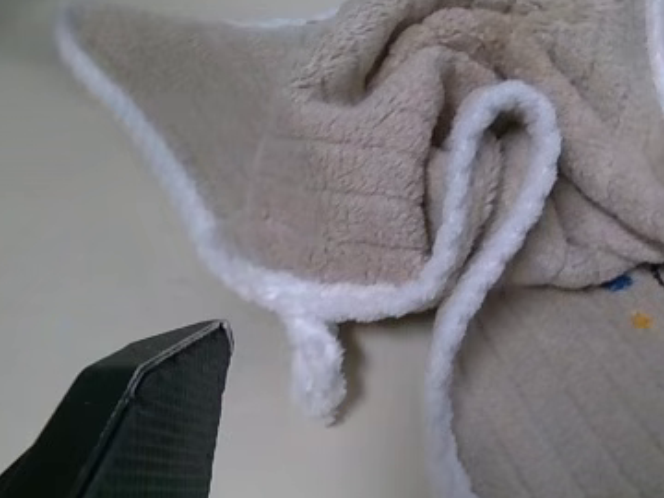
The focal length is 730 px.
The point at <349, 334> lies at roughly 208 millimetres from the camera.
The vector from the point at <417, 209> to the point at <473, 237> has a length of 17 millimetres.
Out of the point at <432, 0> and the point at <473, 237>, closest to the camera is the point at <473, 237>.
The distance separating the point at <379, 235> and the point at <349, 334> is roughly 31 millimetres.
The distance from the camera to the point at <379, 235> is 197 millimetres.
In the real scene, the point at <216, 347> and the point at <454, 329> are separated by 101 millimetres, point to point.
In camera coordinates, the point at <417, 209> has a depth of 195 millimetres.
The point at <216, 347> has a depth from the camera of 99 millimetres.
